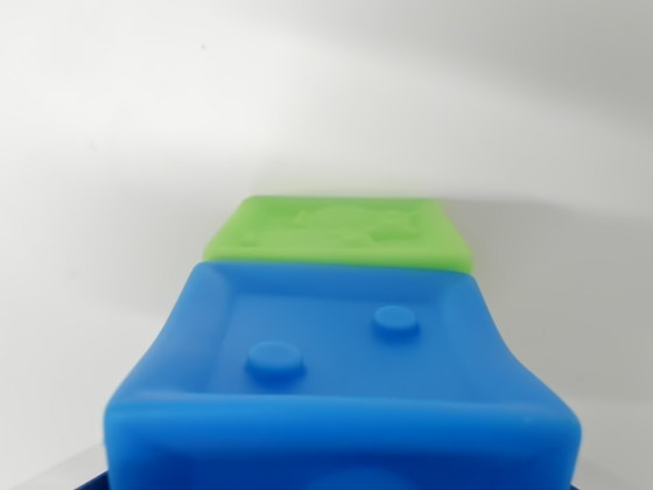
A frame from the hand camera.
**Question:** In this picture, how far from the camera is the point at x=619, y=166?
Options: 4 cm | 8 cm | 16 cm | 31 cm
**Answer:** 16 cm

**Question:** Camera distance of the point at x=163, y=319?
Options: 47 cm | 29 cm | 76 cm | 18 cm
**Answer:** 18 cm

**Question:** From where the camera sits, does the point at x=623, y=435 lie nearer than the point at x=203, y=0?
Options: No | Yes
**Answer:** No

